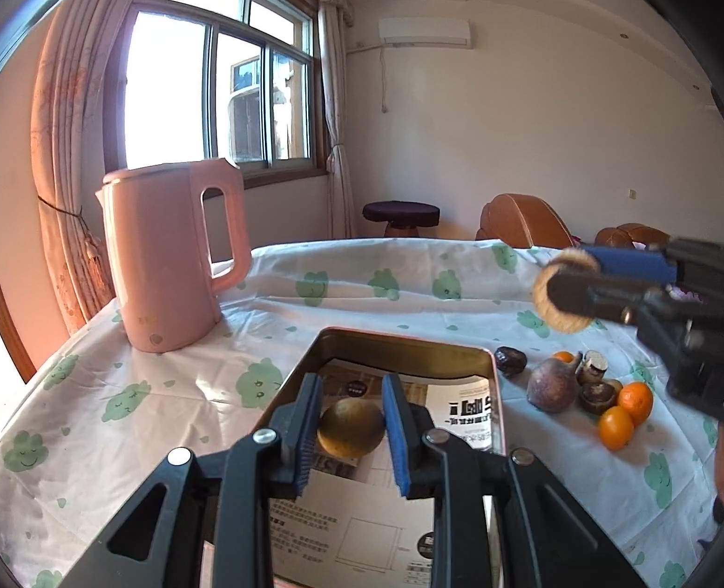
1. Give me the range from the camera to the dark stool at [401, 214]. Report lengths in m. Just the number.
1.990
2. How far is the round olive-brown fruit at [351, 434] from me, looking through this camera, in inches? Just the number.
3.8
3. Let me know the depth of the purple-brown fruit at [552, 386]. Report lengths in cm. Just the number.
18.8
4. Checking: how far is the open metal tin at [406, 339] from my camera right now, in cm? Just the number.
23.4
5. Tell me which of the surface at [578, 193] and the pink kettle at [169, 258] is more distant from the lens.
surface at [578, 193]
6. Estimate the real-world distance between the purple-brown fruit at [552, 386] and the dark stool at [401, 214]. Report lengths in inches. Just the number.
75.6
